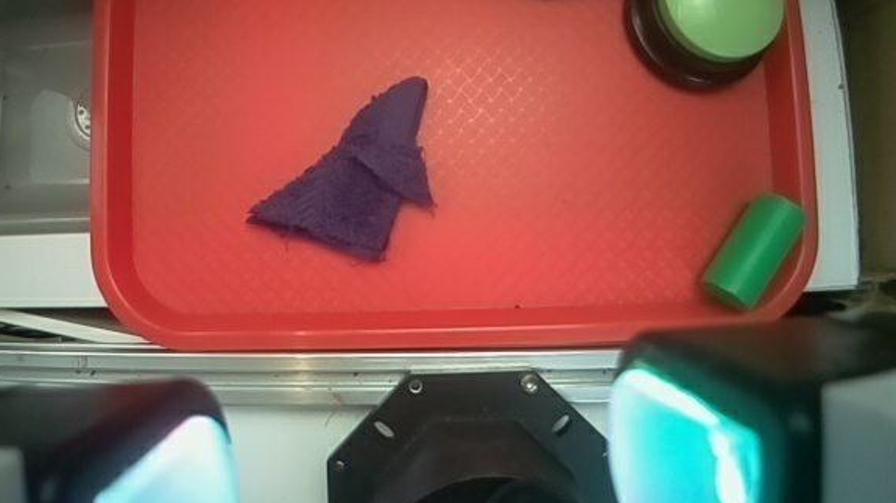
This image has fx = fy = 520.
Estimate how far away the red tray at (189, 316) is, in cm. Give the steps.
Physical size: about 41.2 cm
Opposite edges: (92, 100), (806, 100)
Size in the image = 806 - 92 = 714 px
Distance = focal length * physical size / size in the image = 520 * 41.2 / 714 = 30.0 cm
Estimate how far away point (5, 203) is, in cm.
28.9
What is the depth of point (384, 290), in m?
0.287
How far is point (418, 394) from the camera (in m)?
0.264
